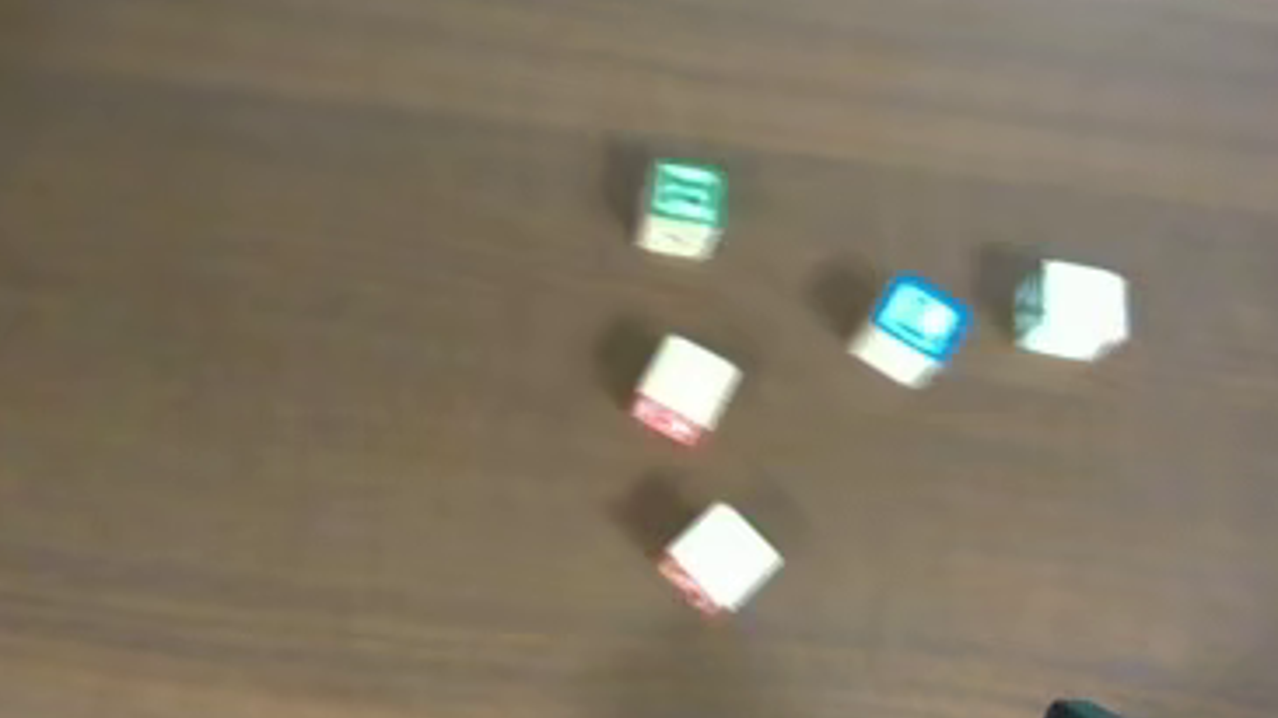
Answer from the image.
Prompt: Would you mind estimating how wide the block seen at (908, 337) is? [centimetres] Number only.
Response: 4

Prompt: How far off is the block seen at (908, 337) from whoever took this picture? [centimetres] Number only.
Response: 48

